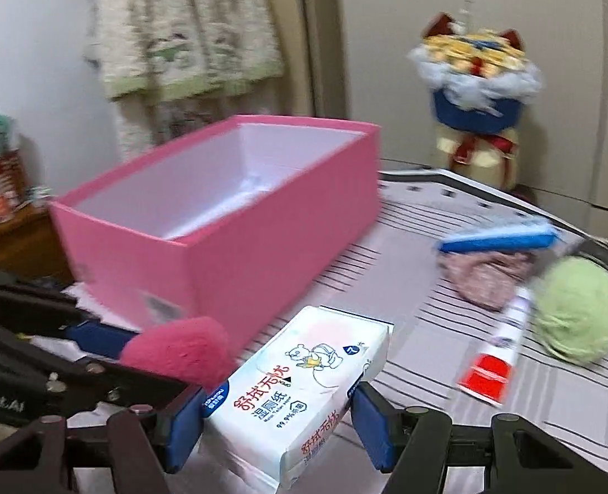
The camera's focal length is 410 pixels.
| camera-to-point at (553, 16) distance | 74.0 cm |
| camera-to-point at (144, 43) distance | 96.4 cm |
| nearer the camera, the point at (59, 372) or the point at (105, 142) | the point at (59, 372) |
